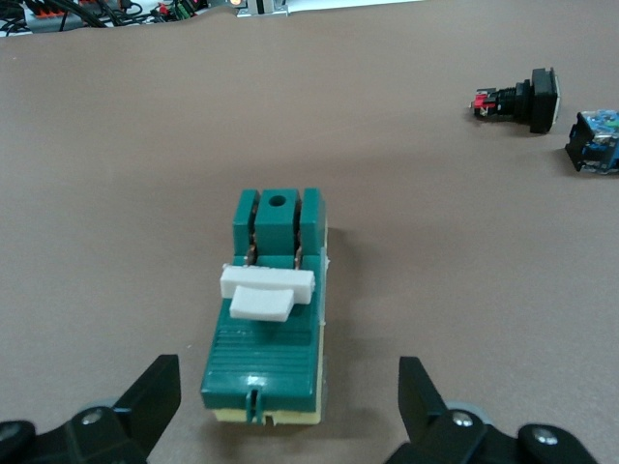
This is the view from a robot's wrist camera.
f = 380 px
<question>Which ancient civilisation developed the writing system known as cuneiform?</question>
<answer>Cuneiform was developed by the Sumerians of Mesopotamia.</answer>
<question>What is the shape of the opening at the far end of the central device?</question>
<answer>The opening is round.</answer>
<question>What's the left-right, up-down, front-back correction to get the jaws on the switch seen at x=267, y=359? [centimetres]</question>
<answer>left by 0.7 cm, up by 1.6 cm and back by 1.8 cm</answer>
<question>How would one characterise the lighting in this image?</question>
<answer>Soft and diffuse, with faint shadows.</answer>
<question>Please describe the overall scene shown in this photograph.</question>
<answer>A green and white electrical-looking device lies on a plain brownish surface, between two black gripper fingers at the bottom of the view. Two smaller components, one black with a red part and one blue and black, lie towards the upper right. Some wiring and metal hardware are partly visible along the top edge.</answer>
